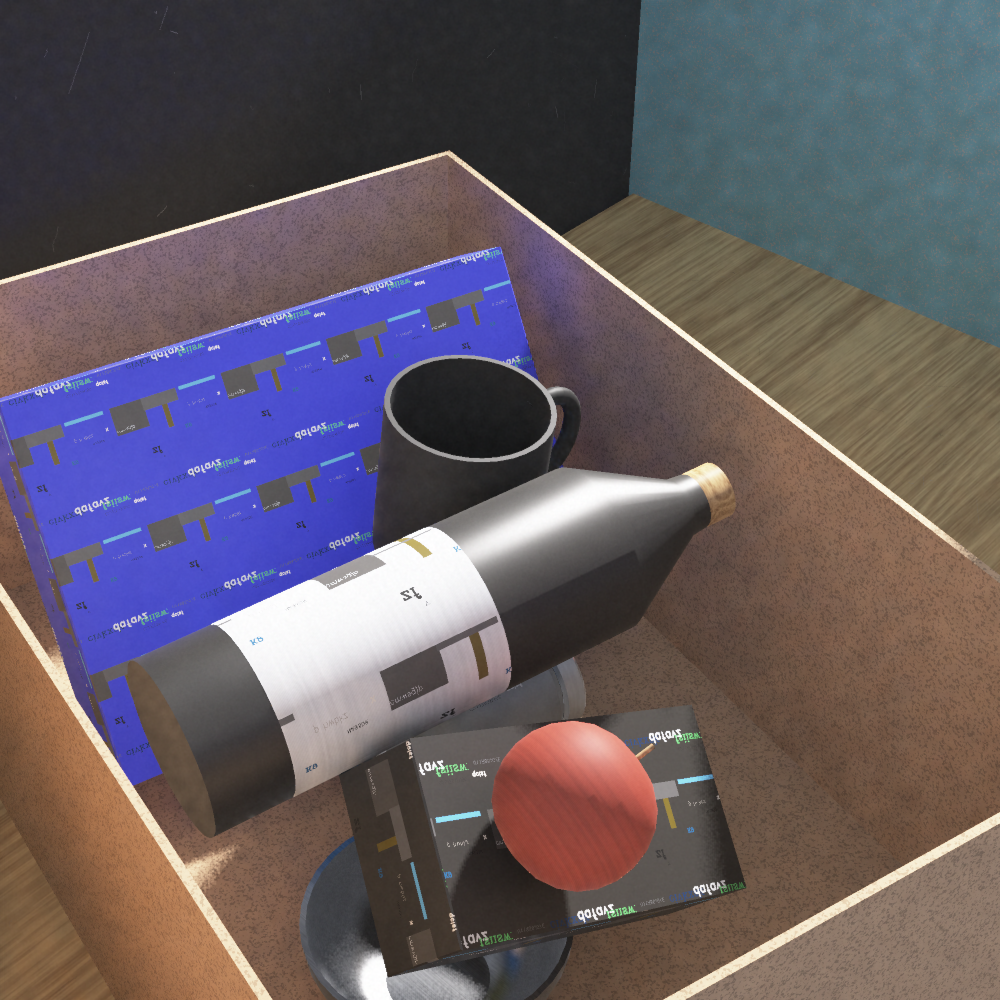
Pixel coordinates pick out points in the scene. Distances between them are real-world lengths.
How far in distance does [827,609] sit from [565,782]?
0.866ft

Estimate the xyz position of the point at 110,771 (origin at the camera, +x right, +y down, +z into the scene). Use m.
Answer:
(-0.160, 0.111, 0.752)

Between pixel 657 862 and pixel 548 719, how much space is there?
0.18m

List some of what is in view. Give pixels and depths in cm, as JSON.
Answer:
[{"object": "bottle", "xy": [411, 635], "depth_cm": 83.1}]

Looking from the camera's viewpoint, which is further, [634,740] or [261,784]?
[634,740]

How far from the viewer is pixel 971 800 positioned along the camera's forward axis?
926mm

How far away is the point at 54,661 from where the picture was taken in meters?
1.11

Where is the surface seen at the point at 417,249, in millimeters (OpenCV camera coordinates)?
(-54, -164, 1200)

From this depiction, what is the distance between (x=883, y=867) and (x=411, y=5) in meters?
0.66

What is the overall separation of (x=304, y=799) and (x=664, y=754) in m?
0.23

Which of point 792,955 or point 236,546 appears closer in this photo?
point 792,955

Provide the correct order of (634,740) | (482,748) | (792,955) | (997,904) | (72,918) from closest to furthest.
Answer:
(792,955) < (997,904) < (482,748) < (634,740) < (72,918)

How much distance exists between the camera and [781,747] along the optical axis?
1065mm

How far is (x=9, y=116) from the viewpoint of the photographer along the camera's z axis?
1.05 m

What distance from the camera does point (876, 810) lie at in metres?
1.00

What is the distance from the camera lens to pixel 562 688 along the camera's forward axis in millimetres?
1037

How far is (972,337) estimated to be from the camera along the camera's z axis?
1414mm

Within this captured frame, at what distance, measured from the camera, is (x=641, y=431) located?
108.0 centimetres
